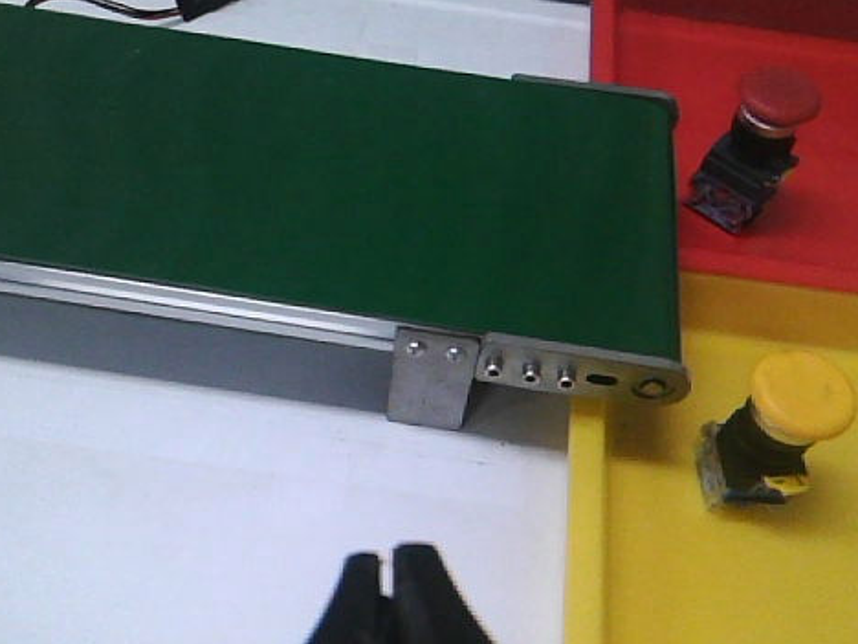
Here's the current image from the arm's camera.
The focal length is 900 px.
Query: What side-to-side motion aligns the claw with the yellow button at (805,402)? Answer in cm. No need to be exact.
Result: right: 15 cm
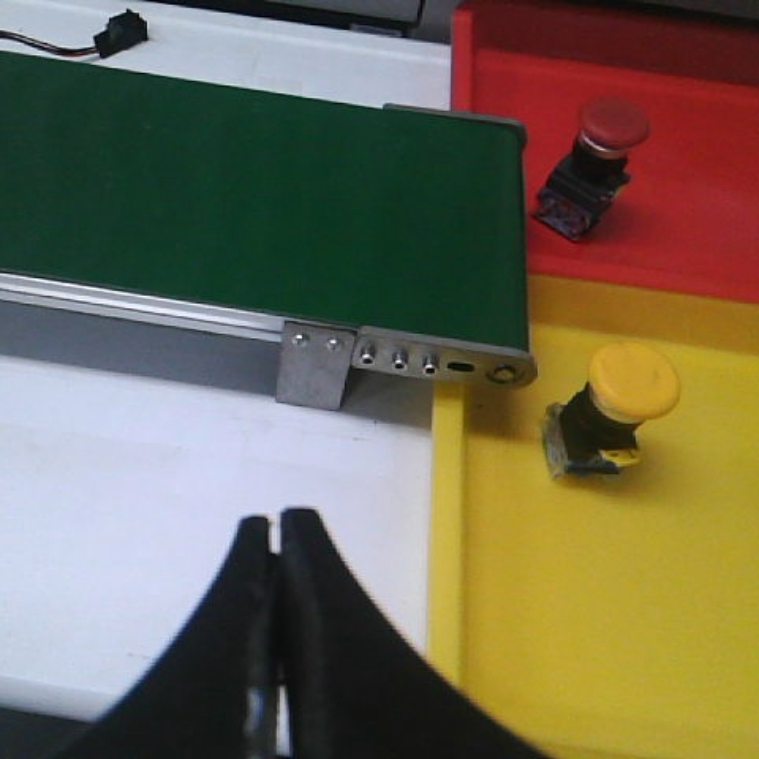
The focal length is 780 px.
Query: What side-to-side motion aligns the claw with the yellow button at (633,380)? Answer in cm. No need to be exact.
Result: right: 15 cm
